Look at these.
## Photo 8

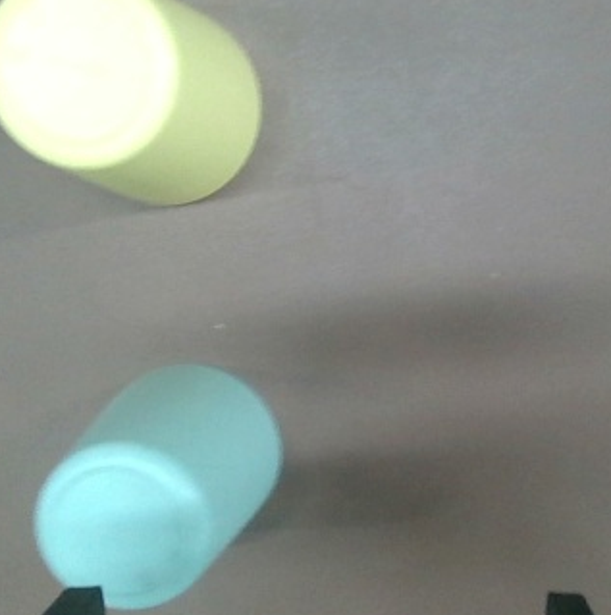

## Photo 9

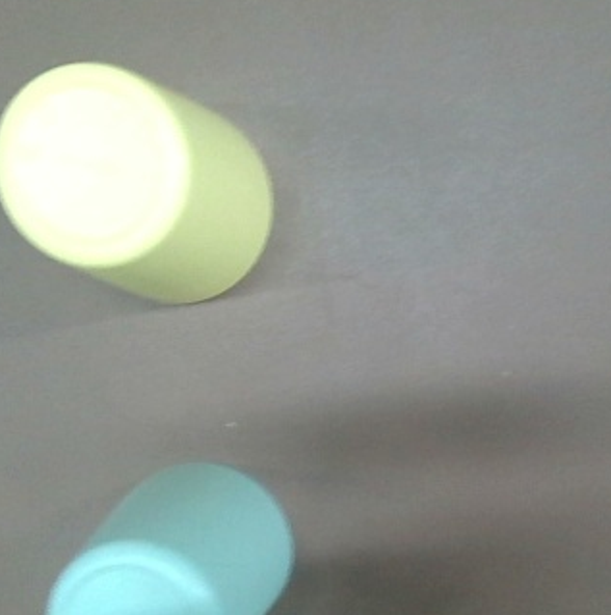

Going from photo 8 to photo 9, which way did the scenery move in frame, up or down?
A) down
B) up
A

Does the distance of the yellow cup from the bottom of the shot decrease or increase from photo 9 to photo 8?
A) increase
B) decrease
A

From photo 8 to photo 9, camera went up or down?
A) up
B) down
A

